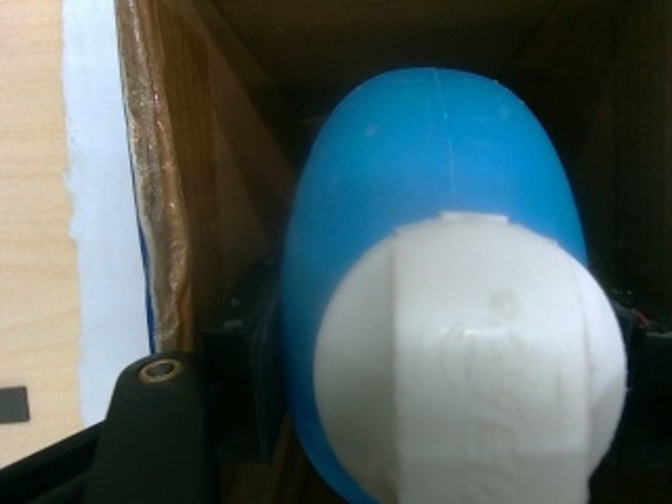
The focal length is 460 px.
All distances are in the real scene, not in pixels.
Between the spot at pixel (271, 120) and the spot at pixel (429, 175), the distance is 10.3 centimetres.
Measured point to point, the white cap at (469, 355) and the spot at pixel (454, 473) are 1.3 centimetres apart.
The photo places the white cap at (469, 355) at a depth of 4.9 centimetres.
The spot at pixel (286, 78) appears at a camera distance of 15.8 centimetres.
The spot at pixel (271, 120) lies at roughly 15.6 centimetres from the camera.
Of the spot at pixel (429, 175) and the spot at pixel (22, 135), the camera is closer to the spot at pixel (429, 175).
